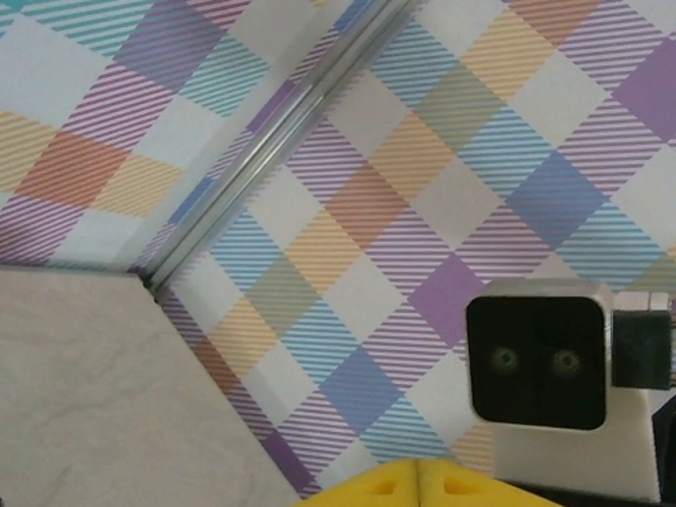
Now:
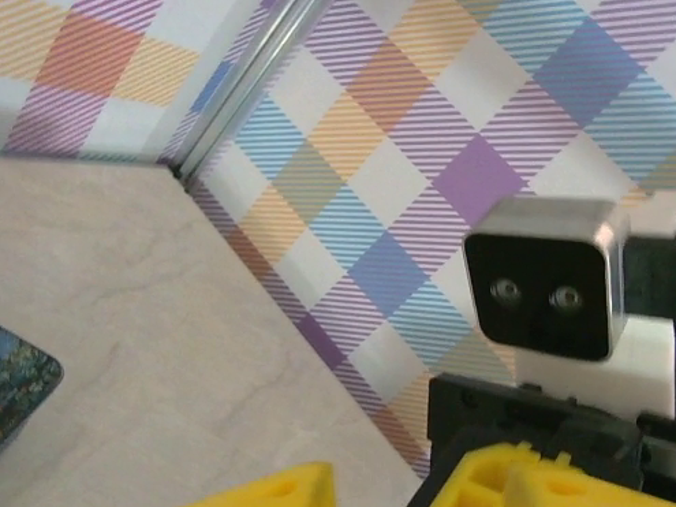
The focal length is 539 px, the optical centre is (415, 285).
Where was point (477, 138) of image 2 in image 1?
[452, 257]
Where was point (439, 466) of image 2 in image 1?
moved
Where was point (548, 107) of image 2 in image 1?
[520, 230]
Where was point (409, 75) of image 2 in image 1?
[386, 196]
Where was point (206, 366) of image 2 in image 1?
[163, 493]
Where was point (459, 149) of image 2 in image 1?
[434, 267]
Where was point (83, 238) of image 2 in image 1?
[43, 351]
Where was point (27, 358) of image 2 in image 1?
out of view
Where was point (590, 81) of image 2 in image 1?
[559, 207]
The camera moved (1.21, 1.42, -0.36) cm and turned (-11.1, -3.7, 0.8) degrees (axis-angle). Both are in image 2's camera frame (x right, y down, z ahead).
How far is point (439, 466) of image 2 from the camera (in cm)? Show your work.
In image 1: it moved, so can't triangulate
Depth by eye ≈ 15.0 cm
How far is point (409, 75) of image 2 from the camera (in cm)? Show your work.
In image 1: (386, 196)
Lens distortion: small
Corrected for the turn = (386, 196) rotated by (11.1, 3.7, -0.8) degrees = (418, 84)
Parallax in x = 418 - 409 = 9 px, too small to triangulate
Depth by eye ≈ 68.6 cm
